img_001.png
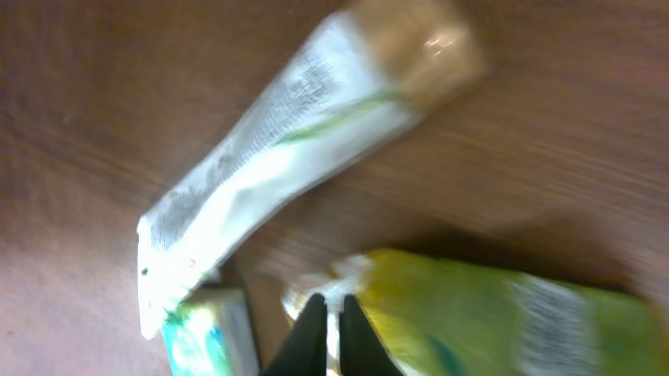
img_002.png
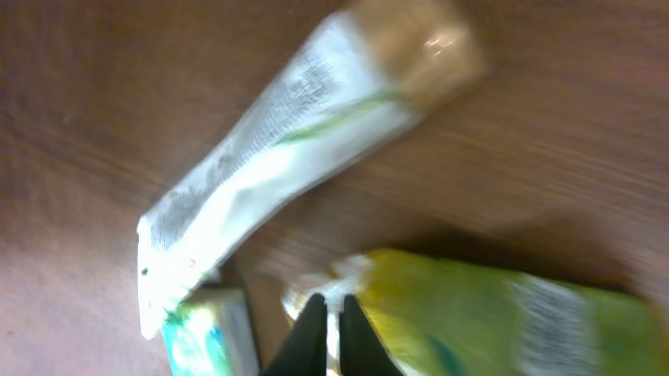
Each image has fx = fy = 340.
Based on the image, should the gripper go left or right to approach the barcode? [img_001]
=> right
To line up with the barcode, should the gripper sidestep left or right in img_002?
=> right
